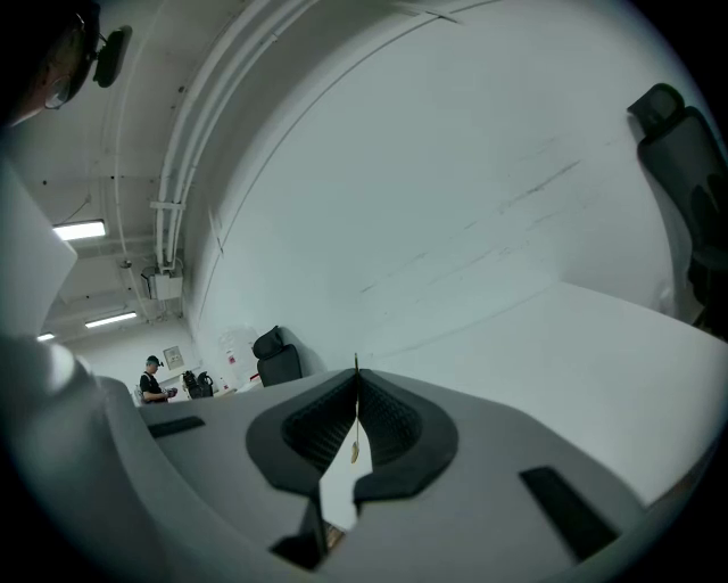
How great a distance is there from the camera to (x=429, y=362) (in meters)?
0.652

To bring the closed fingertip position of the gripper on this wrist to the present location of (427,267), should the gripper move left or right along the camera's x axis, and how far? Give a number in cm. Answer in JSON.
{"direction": "right", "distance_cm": 24.6}

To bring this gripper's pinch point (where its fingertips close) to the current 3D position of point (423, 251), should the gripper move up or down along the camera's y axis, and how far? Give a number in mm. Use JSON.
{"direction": "up", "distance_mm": 186}

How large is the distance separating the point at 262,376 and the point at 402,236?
1.337 meters

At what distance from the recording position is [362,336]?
795 mm

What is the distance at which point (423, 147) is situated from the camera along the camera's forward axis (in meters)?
0.533

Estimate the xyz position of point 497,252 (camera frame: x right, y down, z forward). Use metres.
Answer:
(0.455, -0.118, 0.486)

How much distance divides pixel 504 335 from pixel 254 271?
1.522 m

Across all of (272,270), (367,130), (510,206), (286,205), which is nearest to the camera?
(510,206)

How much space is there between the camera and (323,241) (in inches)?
32.28

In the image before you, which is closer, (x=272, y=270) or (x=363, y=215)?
(x=363, y=215)

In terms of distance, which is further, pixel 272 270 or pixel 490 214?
pixel 272 270

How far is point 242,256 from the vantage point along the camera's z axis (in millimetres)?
1249

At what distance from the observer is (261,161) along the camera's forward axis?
3.265 feet

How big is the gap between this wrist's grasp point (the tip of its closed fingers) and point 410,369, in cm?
69.8

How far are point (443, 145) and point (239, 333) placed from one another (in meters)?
1.803

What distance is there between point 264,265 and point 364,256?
78.5 centimetres

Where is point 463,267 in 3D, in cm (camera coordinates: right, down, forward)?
(35.3, -7.0, 54.9)

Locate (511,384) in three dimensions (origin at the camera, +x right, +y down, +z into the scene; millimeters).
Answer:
(579, 378, 491)

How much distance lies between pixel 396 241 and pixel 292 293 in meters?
0.680

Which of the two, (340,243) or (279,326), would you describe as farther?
(279,326)

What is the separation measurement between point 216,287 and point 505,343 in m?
2.576

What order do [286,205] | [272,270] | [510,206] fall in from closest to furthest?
[510,206], [286,205], [272,270]

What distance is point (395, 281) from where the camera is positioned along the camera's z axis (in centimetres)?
67.9

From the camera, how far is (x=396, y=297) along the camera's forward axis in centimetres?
68.5

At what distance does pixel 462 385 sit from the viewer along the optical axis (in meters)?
0.589

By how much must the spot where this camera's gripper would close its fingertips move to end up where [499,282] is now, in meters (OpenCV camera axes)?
(0.476, -0.067, 0.389)
